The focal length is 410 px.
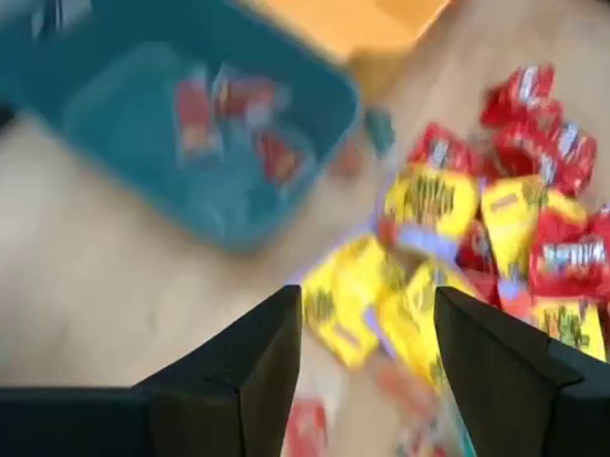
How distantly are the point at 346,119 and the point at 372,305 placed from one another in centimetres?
13.0

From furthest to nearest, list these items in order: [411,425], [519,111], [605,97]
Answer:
1. [605,97]
2. [519,111]
3. [411,425]

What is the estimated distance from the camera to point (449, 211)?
304 mm

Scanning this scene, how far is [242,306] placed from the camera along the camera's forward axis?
11.30 inches

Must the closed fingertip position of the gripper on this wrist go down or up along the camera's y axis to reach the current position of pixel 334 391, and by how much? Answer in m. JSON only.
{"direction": "down", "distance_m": 0.089}

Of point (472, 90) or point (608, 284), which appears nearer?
point (608, 284)

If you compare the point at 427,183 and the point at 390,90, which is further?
the point at 390,90

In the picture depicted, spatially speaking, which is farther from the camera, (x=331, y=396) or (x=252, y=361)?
(x=331, y=396)

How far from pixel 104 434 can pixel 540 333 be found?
0.071 metres

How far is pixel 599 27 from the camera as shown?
0.467 meters

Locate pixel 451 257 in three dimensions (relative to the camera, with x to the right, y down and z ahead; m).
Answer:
(0.105, 0.020, 0.288)

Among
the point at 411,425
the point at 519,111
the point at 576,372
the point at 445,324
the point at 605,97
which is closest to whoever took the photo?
the point at 576,372

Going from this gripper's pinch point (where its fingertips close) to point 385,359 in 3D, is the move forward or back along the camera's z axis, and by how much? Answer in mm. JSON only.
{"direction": "forward", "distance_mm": 177}

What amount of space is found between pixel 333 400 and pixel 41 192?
245 mm

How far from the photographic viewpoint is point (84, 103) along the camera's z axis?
319 millimetres

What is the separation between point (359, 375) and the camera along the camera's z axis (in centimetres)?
28.0

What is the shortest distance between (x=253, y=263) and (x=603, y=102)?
0.414m

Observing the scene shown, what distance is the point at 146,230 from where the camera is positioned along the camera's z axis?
11.71 inches

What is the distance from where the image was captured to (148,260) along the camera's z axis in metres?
0.290

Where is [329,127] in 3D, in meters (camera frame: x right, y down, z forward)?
(0.019, -0.074, 0.304)

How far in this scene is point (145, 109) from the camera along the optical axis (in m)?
0.328

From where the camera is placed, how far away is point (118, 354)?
0.265 m

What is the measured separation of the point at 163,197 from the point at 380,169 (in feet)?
0.560

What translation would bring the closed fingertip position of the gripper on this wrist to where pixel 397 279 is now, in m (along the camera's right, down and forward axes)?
(0.049, 0.017, 0.189)

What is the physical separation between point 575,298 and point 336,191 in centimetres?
19.5

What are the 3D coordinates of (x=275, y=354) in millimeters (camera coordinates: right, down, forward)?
(-5, 23, 77)

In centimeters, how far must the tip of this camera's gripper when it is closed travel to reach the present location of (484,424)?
3.9
